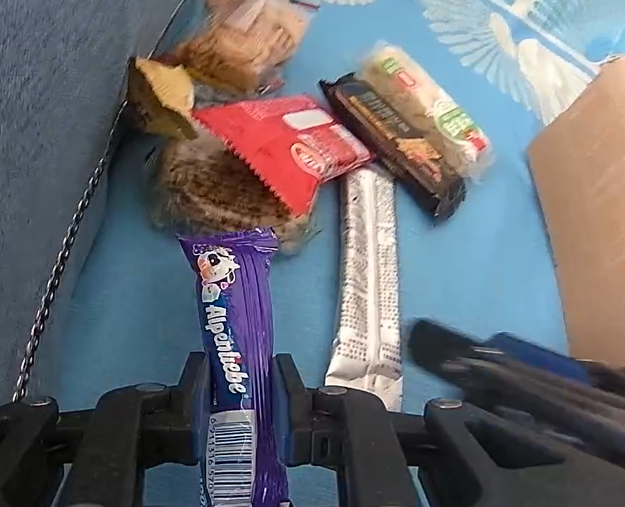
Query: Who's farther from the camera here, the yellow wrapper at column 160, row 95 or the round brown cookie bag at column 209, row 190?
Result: The round brown cookie bag.
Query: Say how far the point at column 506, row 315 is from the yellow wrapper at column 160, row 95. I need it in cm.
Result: 24.0 cm.
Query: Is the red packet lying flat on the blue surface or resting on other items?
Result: Resting on other items
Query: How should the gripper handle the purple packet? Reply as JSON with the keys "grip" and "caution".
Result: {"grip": "close the jaws gently across its narrow width", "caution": "do not squeeze hard, as the wrapper or contents could be crushed"}
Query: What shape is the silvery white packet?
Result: It is a long, narrow rectangle.
